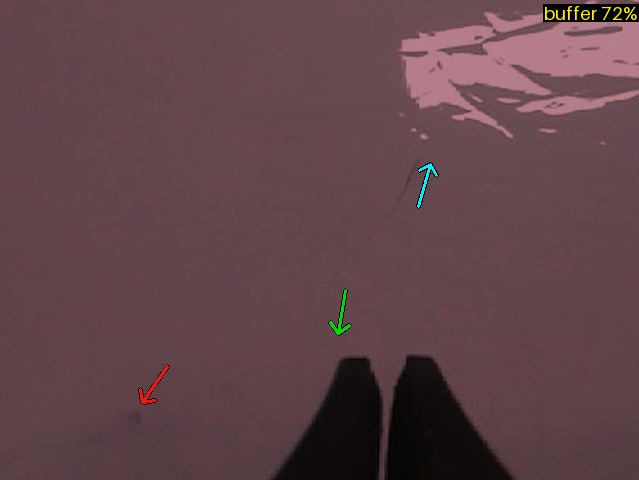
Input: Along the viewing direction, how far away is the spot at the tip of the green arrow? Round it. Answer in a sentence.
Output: The spot at the tip of the green arrow has a depth from the camera of 20 cm.
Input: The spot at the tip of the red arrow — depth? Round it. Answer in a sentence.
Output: Looking through the camera, the spot at the tip of the red arrow is about 20 cm away.
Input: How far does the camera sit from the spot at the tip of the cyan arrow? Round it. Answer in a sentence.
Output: The spot at the tip of the cyan arrow sits 21 cm from the camera.
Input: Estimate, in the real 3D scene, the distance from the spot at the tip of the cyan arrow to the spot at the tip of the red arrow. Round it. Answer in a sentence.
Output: The vector from the spot at the tip of the cyan arrow to the spot at the tip of the red arrow has a length of 9 cm.
